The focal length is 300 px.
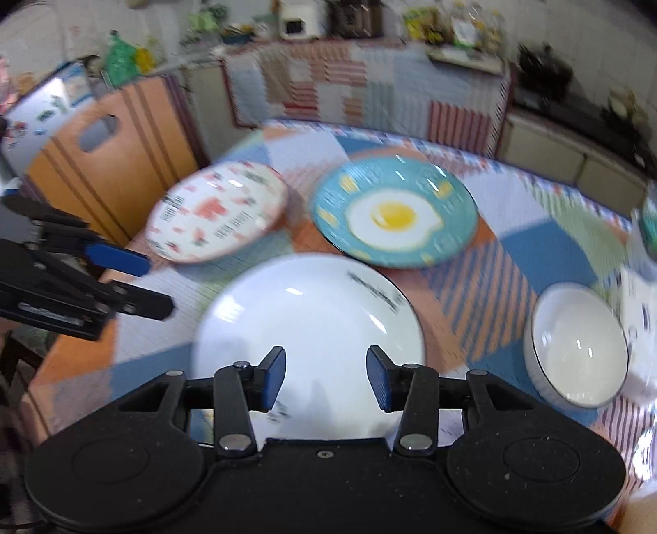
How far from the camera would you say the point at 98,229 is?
49.6cm

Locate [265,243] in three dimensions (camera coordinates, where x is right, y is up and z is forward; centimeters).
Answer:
(-7.1, 5.0, 37.0)

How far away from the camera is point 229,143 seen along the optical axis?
66.82 inches

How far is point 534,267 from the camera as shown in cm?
30.4

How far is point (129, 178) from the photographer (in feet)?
1.72

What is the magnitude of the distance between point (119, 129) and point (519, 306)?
2.421 ft

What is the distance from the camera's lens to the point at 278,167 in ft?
1.54

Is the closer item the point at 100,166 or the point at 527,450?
the point at 527,450

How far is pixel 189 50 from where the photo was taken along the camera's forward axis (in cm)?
162.1

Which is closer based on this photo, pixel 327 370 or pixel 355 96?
pixel 327 370

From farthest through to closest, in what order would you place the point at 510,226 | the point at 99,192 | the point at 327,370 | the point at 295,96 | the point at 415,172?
the point at 295,96 > the point at 99,192 > the point at 415,172 > the point at 510,226 > the point at 327,370

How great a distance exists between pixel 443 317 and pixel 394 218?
0.458 feet

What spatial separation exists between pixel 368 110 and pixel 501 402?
1325 mm

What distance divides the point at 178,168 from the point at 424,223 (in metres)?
0.55

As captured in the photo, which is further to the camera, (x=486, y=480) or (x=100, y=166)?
(x=100, y=166)

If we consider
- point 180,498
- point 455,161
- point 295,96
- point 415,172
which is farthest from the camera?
point 295,96

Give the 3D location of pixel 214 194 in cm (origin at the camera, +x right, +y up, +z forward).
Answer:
(-16.7, 13.7, 43.5)

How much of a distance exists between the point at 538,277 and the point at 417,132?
40.76 inches

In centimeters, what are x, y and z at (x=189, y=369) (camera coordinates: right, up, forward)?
(-13.6, -8.6, 28.2)

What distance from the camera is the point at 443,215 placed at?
35.2 centimetres

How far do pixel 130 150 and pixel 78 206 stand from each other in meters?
0.16

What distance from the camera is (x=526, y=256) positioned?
1.033 feet

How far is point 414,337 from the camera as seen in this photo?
23.6cm
